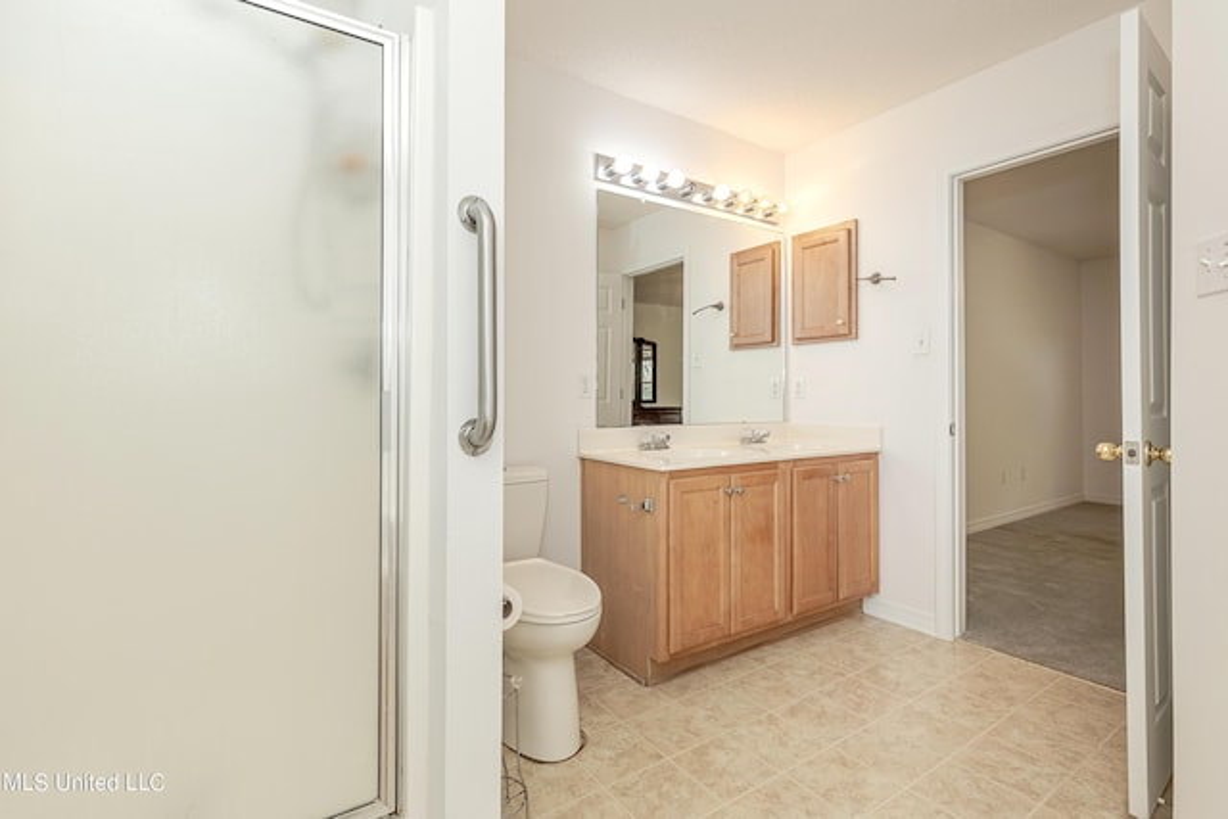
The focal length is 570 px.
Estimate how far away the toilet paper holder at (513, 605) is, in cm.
153.5
